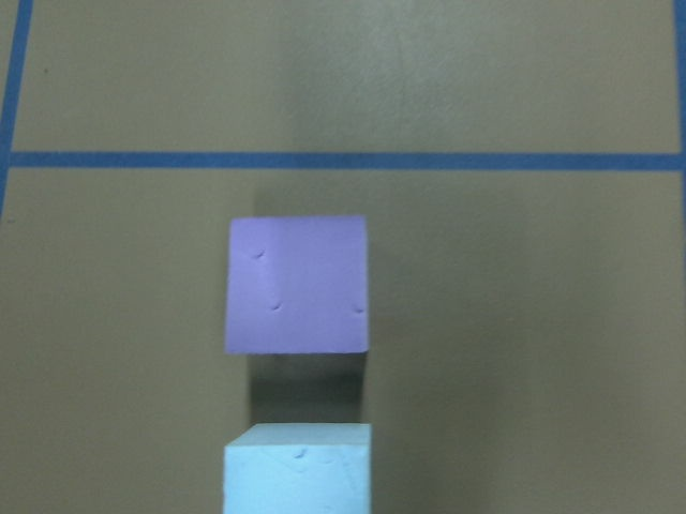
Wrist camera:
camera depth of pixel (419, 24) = 29.2 centimeters
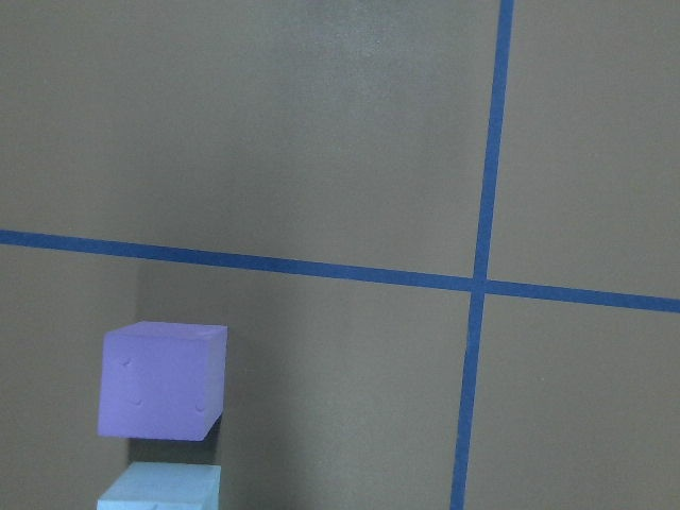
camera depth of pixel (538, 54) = 35.7 centimeters
